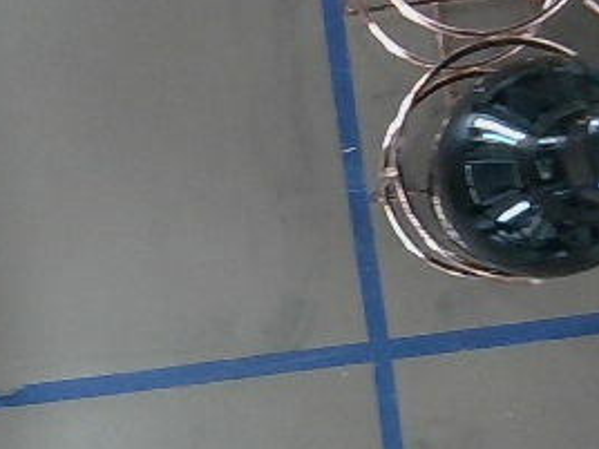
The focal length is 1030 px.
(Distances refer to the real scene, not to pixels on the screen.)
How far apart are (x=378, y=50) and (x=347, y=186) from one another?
6.6 centimetres

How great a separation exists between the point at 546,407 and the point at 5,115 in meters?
0.294

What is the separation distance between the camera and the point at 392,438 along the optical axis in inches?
19.23

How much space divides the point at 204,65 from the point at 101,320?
13.2 cm

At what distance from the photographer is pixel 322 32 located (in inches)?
19.59

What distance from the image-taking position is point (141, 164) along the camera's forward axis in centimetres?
49.6

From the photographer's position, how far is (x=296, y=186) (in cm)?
49.5

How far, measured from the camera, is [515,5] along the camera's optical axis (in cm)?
49.7

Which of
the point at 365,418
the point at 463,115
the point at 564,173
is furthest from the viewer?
the point at 365,418

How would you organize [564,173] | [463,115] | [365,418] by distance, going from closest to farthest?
[564,173]
[463,115]
[365,418]

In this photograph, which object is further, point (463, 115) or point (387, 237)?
point (387, 237)

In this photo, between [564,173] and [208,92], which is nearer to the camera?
[564,173]

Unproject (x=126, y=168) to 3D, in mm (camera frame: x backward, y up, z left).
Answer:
(-496, 27, 83)

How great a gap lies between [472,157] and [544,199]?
3.0cm

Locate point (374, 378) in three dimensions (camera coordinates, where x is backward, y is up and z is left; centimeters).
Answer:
(-49.0, -7.3, -3.5)

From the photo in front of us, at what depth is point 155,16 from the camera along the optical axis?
0.499 m

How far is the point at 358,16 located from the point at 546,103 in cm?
19.5

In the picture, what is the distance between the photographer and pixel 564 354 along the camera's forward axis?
0.489m

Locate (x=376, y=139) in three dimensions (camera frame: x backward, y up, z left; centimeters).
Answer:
(-49.5, 4.0, -3.6)

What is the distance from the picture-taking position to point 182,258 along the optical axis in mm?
494

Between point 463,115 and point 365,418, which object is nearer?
point 463,115

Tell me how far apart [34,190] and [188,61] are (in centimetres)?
9.7

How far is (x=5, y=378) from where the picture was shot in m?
0.493
